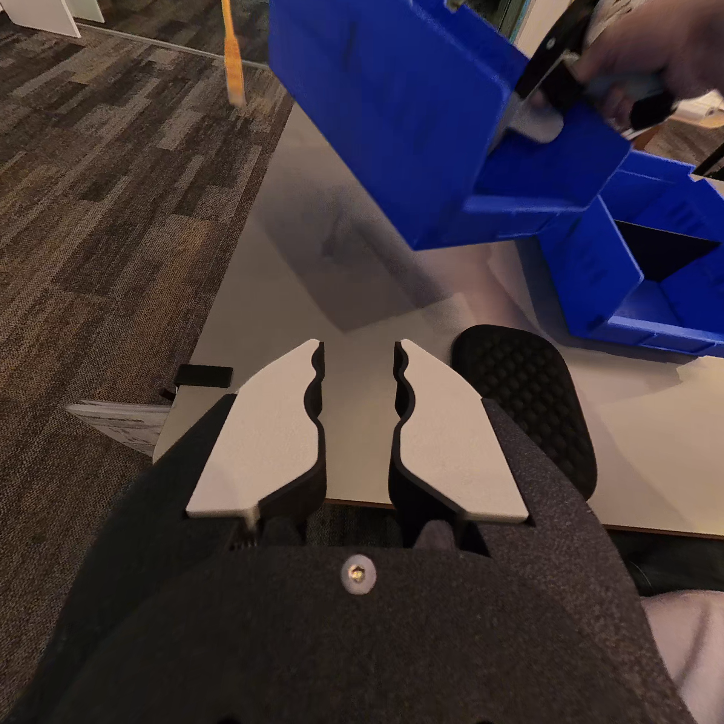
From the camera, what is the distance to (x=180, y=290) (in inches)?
46.18

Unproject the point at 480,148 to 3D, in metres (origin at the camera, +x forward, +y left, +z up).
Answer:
(0.158, -0.061, 0.111)

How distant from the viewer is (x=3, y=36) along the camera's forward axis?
74.81 inches

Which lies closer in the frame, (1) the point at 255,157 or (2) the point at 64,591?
(2) the point at 64,591

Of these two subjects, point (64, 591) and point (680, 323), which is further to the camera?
point (64, 591)

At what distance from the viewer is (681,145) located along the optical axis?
2848 millimetres

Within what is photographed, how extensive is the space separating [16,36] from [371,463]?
3.498m

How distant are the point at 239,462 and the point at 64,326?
137.6 cm

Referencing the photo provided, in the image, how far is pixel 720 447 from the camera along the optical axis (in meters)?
0.330

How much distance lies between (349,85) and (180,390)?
0.891 feet

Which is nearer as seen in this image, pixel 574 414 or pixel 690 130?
pixel 574 414

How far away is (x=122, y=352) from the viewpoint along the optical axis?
39.97 inches

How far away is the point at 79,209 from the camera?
1.296 m

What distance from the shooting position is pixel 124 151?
153.5 centimetres

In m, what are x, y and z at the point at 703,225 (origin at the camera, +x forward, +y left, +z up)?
(0.419, -0.471, 0.189)

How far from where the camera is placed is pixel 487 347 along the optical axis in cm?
31.9

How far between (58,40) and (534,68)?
10.862ft

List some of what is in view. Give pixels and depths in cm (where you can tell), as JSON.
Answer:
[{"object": "orange cord", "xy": [233, 59]}, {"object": "small black block", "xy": [203, 376], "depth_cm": 27.0}, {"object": "lifted bin", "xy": [391, 117], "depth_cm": 19.8}, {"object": "white table", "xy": [313, 274], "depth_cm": 35.3}]
